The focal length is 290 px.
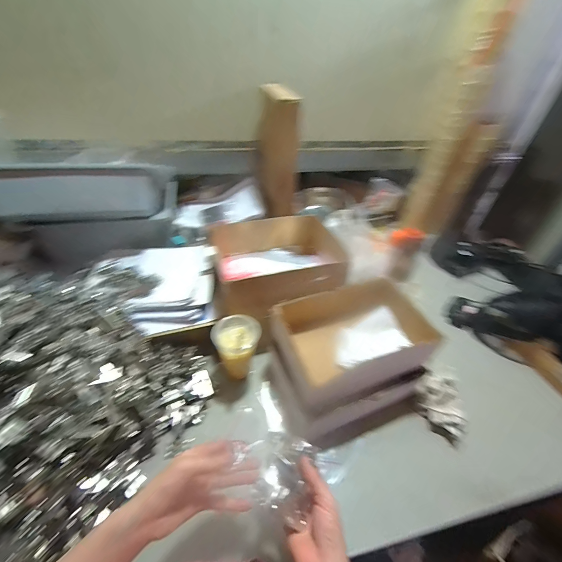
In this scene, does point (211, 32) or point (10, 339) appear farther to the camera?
point (211, 32)

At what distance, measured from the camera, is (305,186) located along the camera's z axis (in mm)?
1076

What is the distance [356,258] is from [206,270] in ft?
1.566

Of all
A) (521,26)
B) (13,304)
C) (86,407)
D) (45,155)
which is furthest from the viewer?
(521,26)

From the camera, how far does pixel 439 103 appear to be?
94.3cm

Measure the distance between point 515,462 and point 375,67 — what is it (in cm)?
114.5

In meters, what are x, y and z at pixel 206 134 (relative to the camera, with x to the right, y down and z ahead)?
(-0.290, -0.571, 1.117)

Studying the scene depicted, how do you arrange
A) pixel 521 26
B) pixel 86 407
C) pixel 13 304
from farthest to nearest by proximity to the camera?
pixel 521 26 → pixel 13 304 → pixel 86 407

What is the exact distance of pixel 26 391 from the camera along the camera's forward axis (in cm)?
46.0

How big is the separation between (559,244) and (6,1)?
2.593 m

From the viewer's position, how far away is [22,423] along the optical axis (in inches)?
17.68

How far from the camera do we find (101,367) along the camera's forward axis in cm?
54.8

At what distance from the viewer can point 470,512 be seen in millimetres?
517

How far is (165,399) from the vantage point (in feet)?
1.954

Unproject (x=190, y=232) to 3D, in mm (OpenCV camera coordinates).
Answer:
(-285, -152, 898)

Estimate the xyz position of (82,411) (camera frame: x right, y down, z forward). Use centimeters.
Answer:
(-33.8, 22.3, 48.7)

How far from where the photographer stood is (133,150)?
0.848 meters

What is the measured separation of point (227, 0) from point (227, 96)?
0.268 m

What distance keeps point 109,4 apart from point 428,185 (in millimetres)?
1081

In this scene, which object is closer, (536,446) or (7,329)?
(7,329)

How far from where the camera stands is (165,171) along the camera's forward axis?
0.831 metres

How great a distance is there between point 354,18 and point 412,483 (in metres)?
1.214

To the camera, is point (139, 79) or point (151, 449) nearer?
point (151, 449)
